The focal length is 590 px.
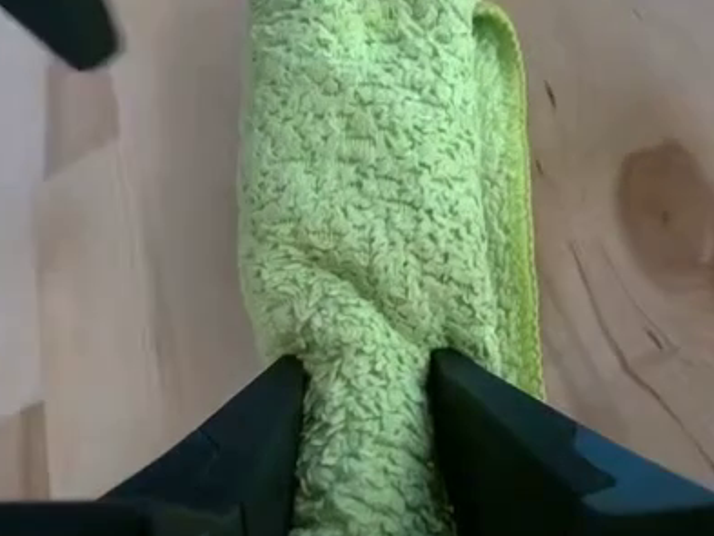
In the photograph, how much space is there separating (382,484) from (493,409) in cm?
2.1

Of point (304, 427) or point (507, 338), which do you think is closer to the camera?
point (304, 427)

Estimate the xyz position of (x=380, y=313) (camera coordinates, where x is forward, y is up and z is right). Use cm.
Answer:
(10.2, -0.8, 0.4)

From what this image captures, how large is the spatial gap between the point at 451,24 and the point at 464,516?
9.0cm

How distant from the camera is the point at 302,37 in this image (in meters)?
0.117

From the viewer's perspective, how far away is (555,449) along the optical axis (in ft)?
0.227

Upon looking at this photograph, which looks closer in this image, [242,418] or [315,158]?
[242,418]

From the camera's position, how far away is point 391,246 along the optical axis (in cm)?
10.4

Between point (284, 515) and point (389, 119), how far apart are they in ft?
0.233

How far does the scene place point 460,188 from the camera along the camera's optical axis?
0.355 feet

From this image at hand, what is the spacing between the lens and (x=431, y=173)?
0.108 m

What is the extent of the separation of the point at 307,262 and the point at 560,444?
0.054 m

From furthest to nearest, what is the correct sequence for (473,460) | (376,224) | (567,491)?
(376,224) > (473,460) > (567,491)

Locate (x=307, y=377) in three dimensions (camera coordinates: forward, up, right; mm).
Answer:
(99, -18, -8)

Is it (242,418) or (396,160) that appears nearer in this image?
(242,418)

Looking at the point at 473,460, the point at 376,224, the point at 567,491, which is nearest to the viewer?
the point at 567,491

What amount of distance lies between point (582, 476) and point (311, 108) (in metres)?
0.080

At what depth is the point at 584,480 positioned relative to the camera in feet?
0.204

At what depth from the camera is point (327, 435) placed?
91mm

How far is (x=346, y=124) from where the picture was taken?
112 mm

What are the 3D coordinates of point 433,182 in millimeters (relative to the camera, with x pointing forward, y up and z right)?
(107, 15, 14)

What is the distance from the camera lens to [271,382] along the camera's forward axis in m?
0.090
